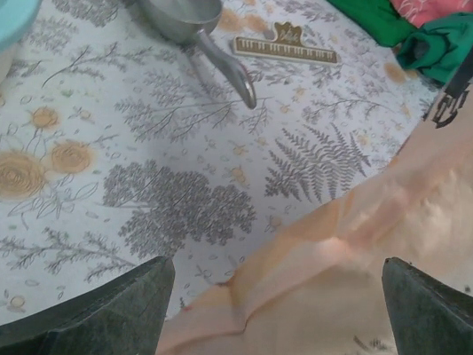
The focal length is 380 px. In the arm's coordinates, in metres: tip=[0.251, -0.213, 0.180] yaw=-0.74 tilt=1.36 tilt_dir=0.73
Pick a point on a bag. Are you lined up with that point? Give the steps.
Bag: pixel (283, 330)
Where the gripper would land if lowered vertically: (248, 285)
Error right in the picture ≈ 0.012 m
Error up in the picture ≈ -0.021 m
Picture right, in the arm's axes = (cos(yaw), sin(yaw)) = (cos(-0.74), sin(-0.74)) = (0.738, -0.674)
Picture up, in the arm's axes = (-sin(yaw), cos(yaw)) = (0.674, 0.738)
Move = error right * picture right + error up * picture up = 0.012 * (0.738, -0.674) + (-0.021) * (0.674, 0.738) = (-0.005, -0.024) m
Goal = tip + move = (0.251, -0.213) + (-0.005, -0.024) = (0.246, -0.237) m
Distance to move = sqrt((-0.005)^2 + (-0.024)^2) = 0.025 m
Lined up (within 0.02 m)? 0.025 >= 0.02, so no
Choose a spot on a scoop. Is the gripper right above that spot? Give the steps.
Scoop: pixel (176, 21)
Where the gripper would land if lowered vertically: (248, 285)
Error right in the picture ≈ -0.047 m
Error up in the picture ≈ 0.280 m
Picture right, in the arm's axes = (cos(yaw), sin(yaw)) = (cos(-0.74), sin(-0.74)) = (0.738, -0.674)
Picture up, in the arm's axes = (-sin(yaw), cos(yaw)) = (0.674, 0.738)
Move = error right * picture right + error up * picture up = -0.047 * (0.738, -0.674) + 0.280 * (0.674, 0.738) = (0.154, 0.238) m
Goal = tip + move = (0.251, -0.213) + (0.154, 0.238) = (0.405, 0.025) m
Distance to move = sqrt(0.154^2 + 0.238^2) = 0.283 m
Lined up (within 0.02 m)? 0.283 >= 0.02, so no
